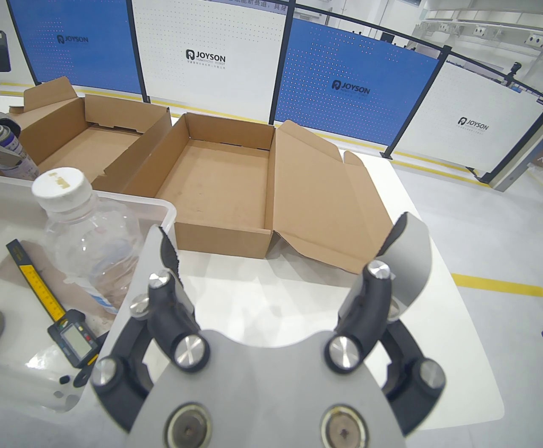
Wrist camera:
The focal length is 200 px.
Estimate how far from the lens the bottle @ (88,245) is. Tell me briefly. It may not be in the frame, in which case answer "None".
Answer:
5.4 inches or so.
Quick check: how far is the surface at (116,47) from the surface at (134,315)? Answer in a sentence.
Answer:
They're about 118.2 inches apart.
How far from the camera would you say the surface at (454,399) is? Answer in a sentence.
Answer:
The camera is 8.8 inches from the surface at (454,399).
